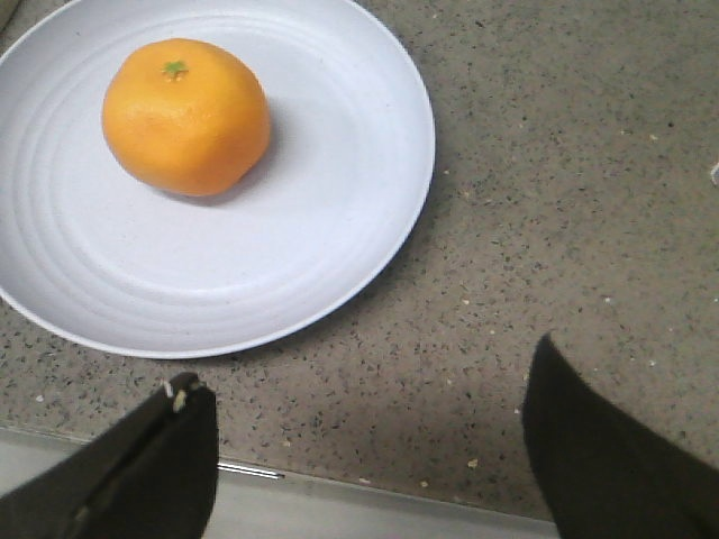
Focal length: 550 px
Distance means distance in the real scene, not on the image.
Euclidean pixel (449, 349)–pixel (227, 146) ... 14 cm
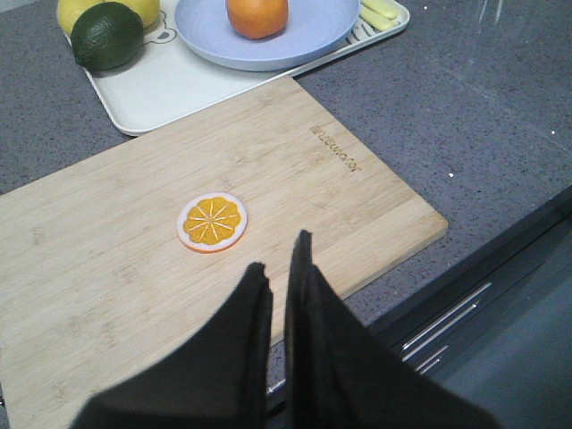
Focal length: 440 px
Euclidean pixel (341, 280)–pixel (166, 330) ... 13 cm
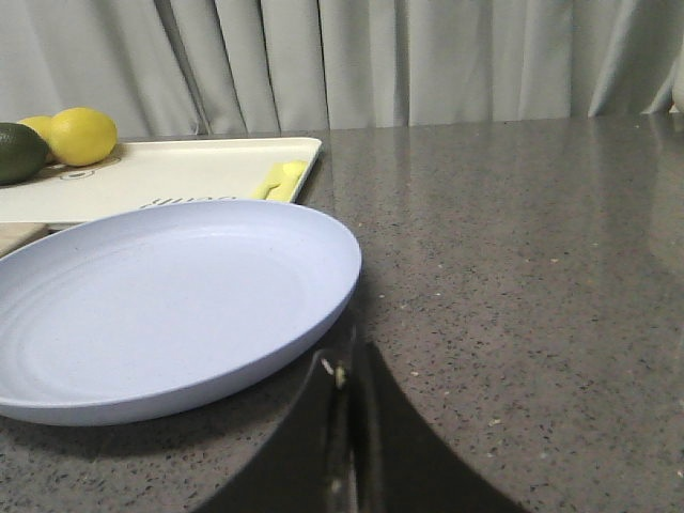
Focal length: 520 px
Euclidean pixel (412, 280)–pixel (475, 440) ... 13 cm
